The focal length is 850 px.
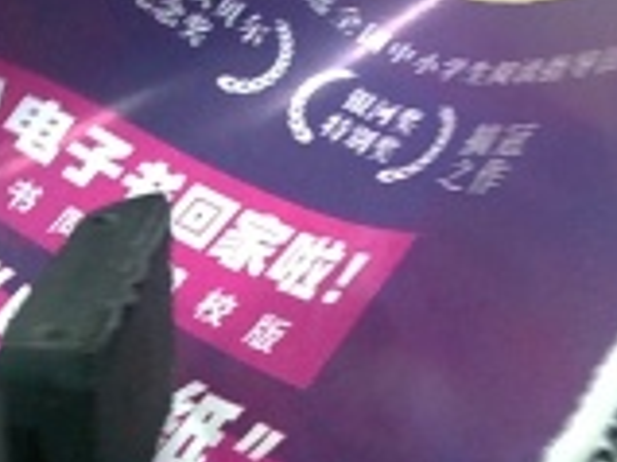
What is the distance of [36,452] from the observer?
0.067m

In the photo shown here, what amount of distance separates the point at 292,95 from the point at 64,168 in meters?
0.037

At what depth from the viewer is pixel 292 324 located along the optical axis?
0.301 feet

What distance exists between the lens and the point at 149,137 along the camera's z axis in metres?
0.127

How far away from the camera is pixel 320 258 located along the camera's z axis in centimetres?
9.6

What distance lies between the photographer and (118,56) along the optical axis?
129 millimetres

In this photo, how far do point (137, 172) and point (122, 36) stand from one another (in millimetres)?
22

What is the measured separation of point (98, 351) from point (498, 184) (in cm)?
5.2

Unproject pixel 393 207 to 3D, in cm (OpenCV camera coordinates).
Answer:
(0.9, -0.3, 9.4)

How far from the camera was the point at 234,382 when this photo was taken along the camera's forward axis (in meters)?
0.092

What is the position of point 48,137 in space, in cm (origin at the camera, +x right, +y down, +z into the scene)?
(-4.0, -1.4, 12.9)

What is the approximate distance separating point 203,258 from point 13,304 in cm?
2.7

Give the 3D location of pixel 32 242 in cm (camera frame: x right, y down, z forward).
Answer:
(-4.0, 0.2, 12.3)

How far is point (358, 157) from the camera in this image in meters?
0.108

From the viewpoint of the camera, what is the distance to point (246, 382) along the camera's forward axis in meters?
0.091

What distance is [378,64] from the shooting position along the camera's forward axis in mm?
126

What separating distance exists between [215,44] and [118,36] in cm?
1.5
